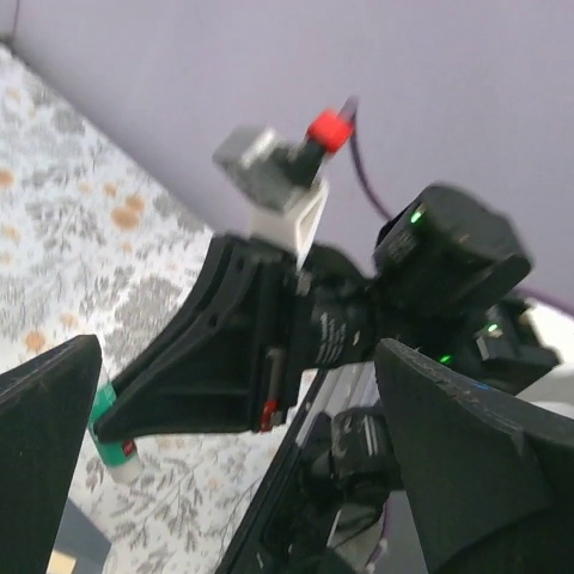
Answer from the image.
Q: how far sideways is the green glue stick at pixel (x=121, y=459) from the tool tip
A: Roughly 6.1 cm left for the green glue stick at pixel (x=121, y=459).
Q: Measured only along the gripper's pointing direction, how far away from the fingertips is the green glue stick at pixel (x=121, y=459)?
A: About 0.6 cm, forward only.
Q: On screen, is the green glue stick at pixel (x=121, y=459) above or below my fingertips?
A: The green glue stick at pixel (x=121, y=459) appears below the fingertips in the frame.
